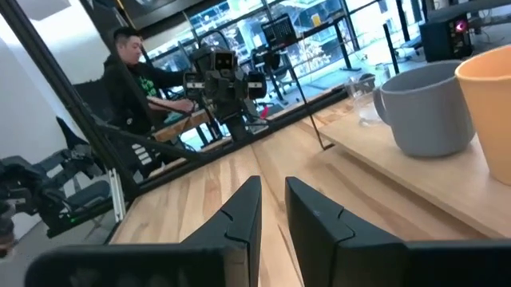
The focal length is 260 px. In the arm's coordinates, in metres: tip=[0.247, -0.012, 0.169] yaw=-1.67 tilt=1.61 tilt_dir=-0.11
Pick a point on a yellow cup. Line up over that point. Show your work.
Yellow cup: at (481, 83)
Going straight down, the gripper lands: below the image
Offset right in the image ≈ 0.158 m
Offset up in the image ≈ 0.099 m
Image right, in the arm's axes = (cos(yaw), sin(yaw)) = (cos(-1.67), sin(-1.67)) = (-0.099, -0.995)
Image up, in the arm's axes = (-sin(yaw), cos(yaw)) = (0.995, -0.099)
Move = offset right * image right + offset up * image up = 0.158 * (-0.099, -0.995) + 0.099 * (0.995, -0.099) = (0.083, -0.167) m
New position = tip + move = (0.247, -0.012) + (0.083, -0.167) = (0.330, -0.179) m
Distance to move = sqrt(0.083^2 + (-0.167)^2) = 0.186 m
Lined up to begin with (within 0.02 m)? 0.186 >= 0.02, so no
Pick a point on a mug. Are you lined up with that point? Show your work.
Mug: at (419, 100)
Going straight down, the gripper lands: below the image
Offset right in the image ≈ 0.149 m
Offset up in the image ≈ 0.171 m
Image right, in the arm's axes = (cos(yaw), sin(yaw)) = (cos(-1.67), sin(-1.67)) = (-0.099, -0.995)
Image up, in the arm's axes = (-sin(yaw), cos(yaw)) = (0.995, -0.099)
Move = offset right * image right + offset up * image up = 0.149 * (-0.099, -0.995) + 0.171 * (0.995, -0.099) = (0.155, -0.165) m
New position = tip + move = (0.247, -0.012) + (0.155, -0.165) = (0.402, -0.177) m
Distance to move = sqrt(0.155^2 + (-0.165)^2) = 0.226 m
Lined up (within 0.02 m)? 0.226 >= 0.02, so no
